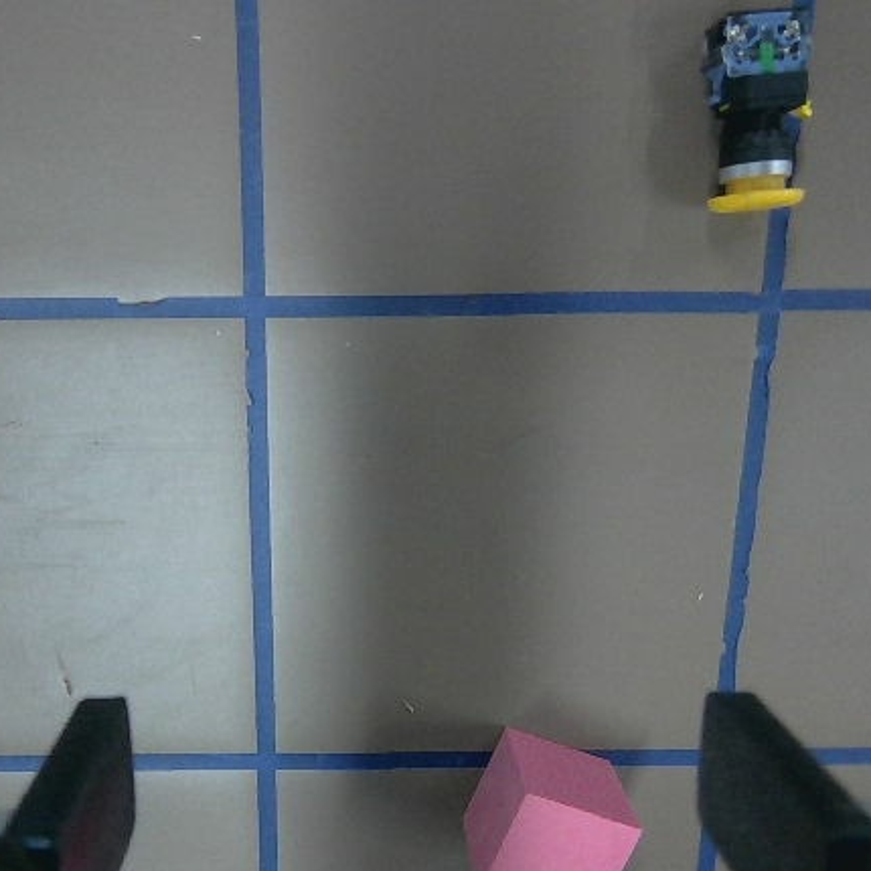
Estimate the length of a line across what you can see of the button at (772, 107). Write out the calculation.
Physical size ≈ 4.2 cm
Endpoints: (709, 107), (811, 107)
Size in the image = 811 − 709 = 102 px
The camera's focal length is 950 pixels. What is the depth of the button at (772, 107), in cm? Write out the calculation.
Depth = focal length × physical size ÷ size in the image = 950 × 4.2 ÷ 102 = 39.1 cm
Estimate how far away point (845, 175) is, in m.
0.42
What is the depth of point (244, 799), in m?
0.50
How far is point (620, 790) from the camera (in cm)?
46.4
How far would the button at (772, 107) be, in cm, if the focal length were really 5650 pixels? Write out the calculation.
Depth = focal length × physical size ÷ size in the image = 5650 × 4.2 ÷ 102 = 232.6 cm
